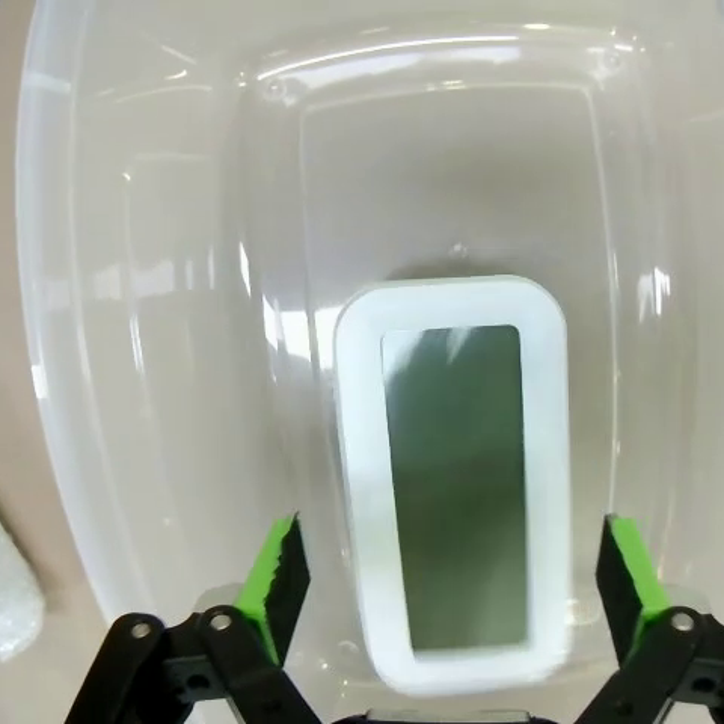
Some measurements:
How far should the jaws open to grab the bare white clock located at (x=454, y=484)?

7 cm

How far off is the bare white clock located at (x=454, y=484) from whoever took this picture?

17 cm

